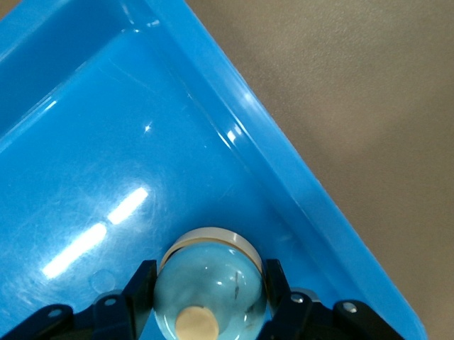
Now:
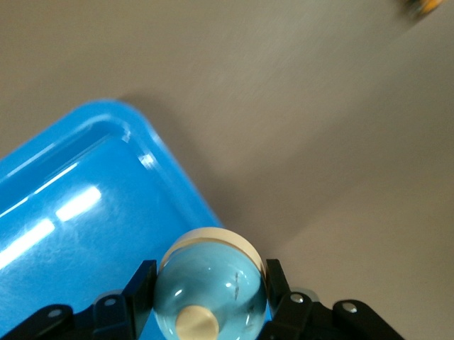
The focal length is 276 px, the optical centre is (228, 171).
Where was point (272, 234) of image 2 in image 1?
[368, 176]
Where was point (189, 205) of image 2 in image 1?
[239, 113]
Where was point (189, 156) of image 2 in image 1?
[236, 59]
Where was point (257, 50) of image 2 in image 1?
out of view
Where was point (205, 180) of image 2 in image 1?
[261, 94]
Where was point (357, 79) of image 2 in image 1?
out of view
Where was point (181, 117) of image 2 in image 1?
[223, 0]
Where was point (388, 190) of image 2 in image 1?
out of view
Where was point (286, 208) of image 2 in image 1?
[391, 134]
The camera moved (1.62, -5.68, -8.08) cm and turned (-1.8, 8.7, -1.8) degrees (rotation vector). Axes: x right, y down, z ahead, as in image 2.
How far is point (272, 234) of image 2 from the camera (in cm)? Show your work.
In image 1: (368, 176)
Lens distortion: small
Without the rotation = (368, 176) rotated by (1.8, -8.7, 1.8) degrees = (319, 171)
Disparity in y = 171 - 234 = -63 px
Pixels from centre = 171 - 171 = 0 px
Depth = (focal length × move down - pixels from centre × move ahead) / disparity = (276 × (-5.68) - 0 × (-8.08)) / (-63) = (-1567.68 - 0) / (-63) = -1567.68 / (-63) = 24.9 cm
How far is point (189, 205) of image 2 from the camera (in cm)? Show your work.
In image 1: (239, 113)
Lens distortion: small
Without the rotation = (239, 113) rotated by (1.8, -8.7, 1.8) degrees = (199, 103)
Disparity in y = 103 - 205 = -102 px
Pixels from centre = 103 - 171 = -68 px
Depth = (focal length × move down - pixels from centre × move ahead) / disparity = (276 × (-5.68) - (-68) × (-8.08)) / (-102) = (-1567.68 - 549.44) / (-102) = -2117.12 / (-102) = 20.8 cm
